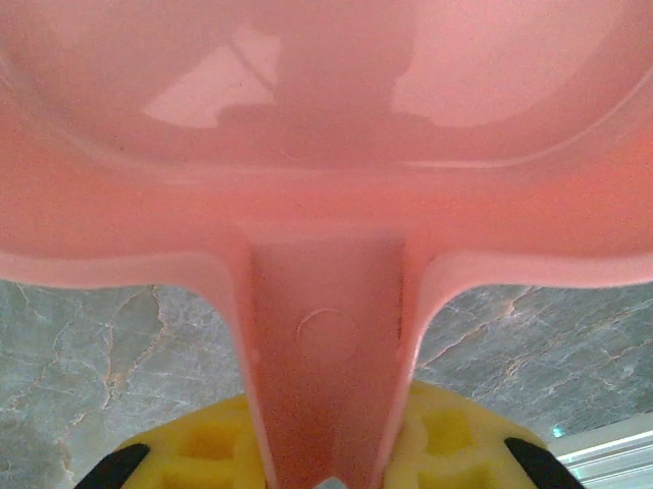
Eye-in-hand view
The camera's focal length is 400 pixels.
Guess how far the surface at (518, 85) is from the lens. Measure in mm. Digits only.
75
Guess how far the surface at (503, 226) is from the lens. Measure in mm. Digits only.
62
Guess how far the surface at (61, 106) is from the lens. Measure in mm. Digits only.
76
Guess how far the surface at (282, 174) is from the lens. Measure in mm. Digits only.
78
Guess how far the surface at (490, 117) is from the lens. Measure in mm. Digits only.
77
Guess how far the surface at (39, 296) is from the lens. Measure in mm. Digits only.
134
